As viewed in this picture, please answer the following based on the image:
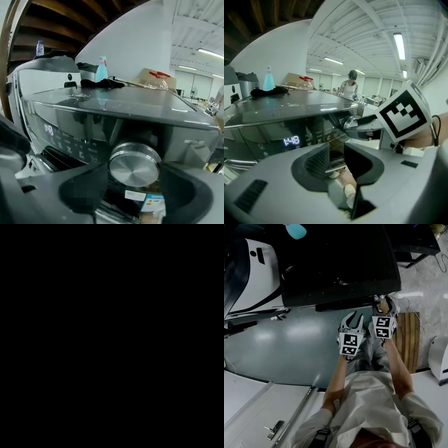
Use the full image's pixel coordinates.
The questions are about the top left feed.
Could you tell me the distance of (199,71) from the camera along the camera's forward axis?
375.2 cm

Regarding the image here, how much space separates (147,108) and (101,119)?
2.52 inches

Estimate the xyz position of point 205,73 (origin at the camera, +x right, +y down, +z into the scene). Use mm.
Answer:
(5793, -2726, 3587)

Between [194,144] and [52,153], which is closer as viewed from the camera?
[194,144]

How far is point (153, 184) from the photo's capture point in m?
0.10

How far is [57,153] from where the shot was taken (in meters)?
0.20

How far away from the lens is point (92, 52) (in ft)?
5.15

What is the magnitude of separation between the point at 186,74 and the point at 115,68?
597.9 centimetres

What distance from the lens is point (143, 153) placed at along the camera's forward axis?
8.3 cm

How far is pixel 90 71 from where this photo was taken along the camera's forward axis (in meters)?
1.14

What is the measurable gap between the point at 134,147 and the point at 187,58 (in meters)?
5.59

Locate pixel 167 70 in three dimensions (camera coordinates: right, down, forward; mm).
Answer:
(1189, -971, 1659)

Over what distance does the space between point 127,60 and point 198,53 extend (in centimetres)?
377.9

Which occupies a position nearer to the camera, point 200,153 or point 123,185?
point 200,153

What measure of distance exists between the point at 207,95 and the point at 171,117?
25.659 feet

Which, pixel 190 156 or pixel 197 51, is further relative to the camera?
pixel 197 51

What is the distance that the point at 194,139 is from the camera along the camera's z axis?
70 mm

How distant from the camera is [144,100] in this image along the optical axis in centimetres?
14.5

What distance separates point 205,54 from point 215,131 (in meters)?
4.83

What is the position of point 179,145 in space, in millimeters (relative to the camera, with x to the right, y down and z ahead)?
(74, 38, 78)

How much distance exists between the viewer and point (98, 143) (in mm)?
118

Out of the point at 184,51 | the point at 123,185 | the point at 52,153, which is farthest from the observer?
the point at 184,51

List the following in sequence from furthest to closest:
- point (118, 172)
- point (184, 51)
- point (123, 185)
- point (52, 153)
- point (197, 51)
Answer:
point (184, 51) > point (197, 51) > point (52, 153) > point (123, 185) > point (118, 172)
